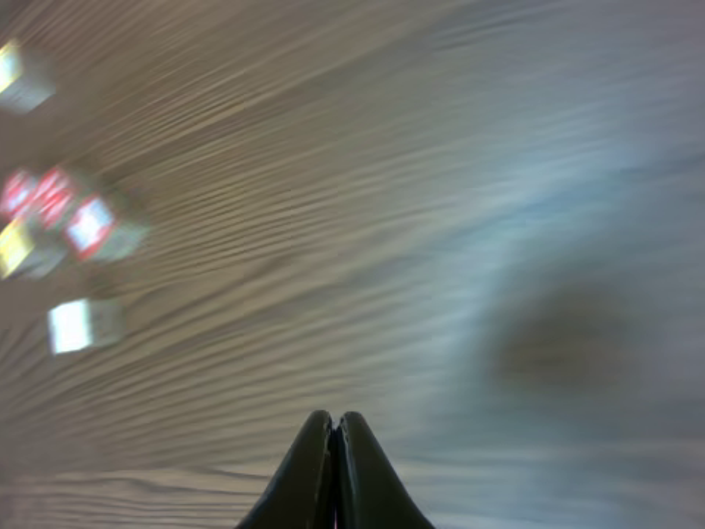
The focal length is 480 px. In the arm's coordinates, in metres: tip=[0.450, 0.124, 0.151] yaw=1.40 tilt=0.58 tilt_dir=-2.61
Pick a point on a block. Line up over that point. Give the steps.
Block: at (16, 85)
Where the gripper would land: (456, 333)
Offset right in the picture ≈ -0.336 m
Offset up in the picture ≈ 0.173 m
Picture right, in the arm's axes = (cos(yaw), sin(yaw)) = (cos(1.40), sin(1.40)) = (0.170, 0.985)
Picture up, in the arm's axes = (-sin(yaw), cos(yaw)) = (-0.985, 0.170)
Move = offset right × picture right + offset up × picture up = -0.336 × (0.170, 0.985) + 0.173 × (-0.985, 0.170) = (-0.228, -0.302) m
Target = tip + move = (0.450, 0.124) + (-0.228, -0.302) = (0.222, -0.178) m
Distance to move = √((-0.228)² + (-0.302)²) = 0.378 m
Lined up to begin with (within 0.02 m)? 0.378 ≥ 0.02, so no
